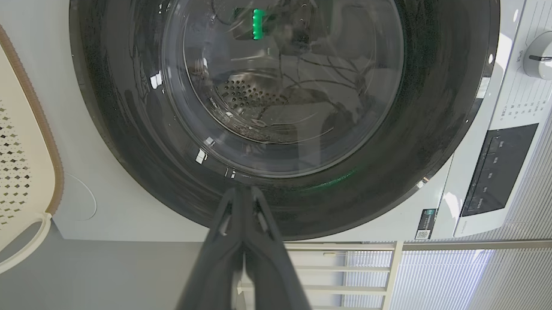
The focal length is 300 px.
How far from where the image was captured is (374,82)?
34.7 cm

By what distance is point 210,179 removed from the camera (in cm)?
38.7

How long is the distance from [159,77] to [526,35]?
1.334 ft

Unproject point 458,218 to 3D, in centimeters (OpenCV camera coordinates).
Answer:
(27.2, 9.6, 45.8)

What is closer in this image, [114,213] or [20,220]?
[20,220]

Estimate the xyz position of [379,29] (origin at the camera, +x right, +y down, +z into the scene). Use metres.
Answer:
(0.113, -0.139, 0.324)

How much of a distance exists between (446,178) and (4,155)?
60.1 centimetres

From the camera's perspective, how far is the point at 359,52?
0.340m

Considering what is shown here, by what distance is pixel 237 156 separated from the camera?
1.296 feet

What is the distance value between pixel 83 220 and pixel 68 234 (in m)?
0.063

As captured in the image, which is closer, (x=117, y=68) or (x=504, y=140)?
(x=117, y=68)

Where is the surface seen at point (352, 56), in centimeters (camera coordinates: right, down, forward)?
(8.8, -11.5, 34.4)

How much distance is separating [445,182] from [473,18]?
8.87 inches

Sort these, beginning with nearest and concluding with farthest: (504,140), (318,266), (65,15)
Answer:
(65,15)
(504,140)
(318,266)

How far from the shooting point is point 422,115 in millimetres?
336

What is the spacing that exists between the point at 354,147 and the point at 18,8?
0.443 meters

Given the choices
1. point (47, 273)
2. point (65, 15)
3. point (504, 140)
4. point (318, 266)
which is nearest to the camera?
point (65, 15)

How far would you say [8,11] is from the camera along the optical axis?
306mm

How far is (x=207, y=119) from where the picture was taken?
0.384 metres

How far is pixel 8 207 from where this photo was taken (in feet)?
1.132

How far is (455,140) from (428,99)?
5.5cm

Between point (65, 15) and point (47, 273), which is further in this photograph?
point (47, 273)

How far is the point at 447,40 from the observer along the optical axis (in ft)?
0.963
